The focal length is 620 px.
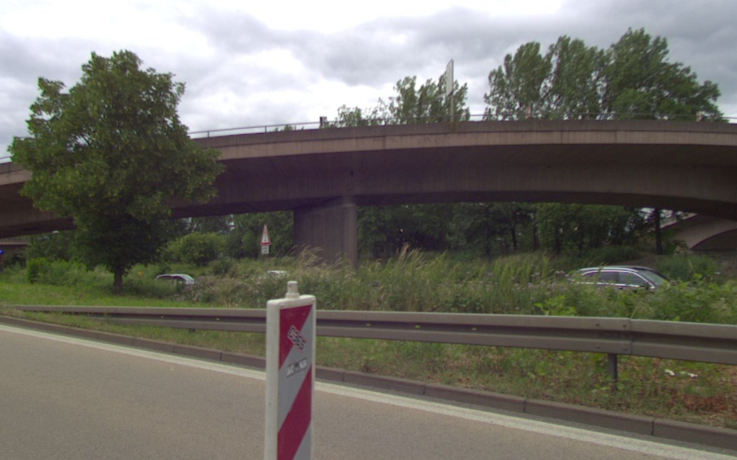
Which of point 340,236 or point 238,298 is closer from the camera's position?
point 238,298

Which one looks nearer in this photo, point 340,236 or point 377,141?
point 377,141

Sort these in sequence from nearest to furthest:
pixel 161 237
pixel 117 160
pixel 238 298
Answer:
pixel 238 298
pixel 117 160
pixel 161 237

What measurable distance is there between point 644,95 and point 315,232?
108ft

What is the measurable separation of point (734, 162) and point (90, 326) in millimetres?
42259

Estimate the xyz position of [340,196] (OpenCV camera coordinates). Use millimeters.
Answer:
(-1638, -1840, 34812)

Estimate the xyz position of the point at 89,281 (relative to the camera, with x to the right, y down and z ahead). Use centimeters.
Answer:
(-1002, 180, 2144)

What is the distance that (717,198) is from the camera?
41.6m

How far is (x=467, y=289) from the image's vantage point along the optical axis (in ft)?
36.9

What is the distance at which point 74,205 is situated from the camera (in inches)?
649

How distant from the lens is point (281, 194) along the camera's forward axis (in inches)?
1367

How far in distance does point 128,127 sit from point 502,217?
3903cm

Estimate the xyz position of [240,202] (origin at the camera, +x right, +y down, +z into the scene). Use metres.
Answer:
(-7.27, -1.54, 34.83)

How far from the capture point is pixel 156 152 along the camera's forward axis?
1806cm

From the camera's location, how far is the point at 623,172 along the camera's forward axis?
38.4m

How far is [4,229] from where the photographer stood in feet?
128

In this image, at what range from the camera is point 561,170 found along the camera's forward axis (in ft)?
121

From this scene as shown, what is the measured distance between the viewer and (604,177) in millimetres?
37892

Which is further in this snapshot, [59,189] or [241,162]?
[241,162]

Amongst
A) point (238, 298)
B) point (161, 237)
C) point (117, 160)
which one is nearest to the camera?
point (238, 298)

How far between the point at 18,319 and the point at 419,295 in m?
7.70

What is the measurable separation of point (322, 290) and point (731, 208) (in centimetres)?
4050

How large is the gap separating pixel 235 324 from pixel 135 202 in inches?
454
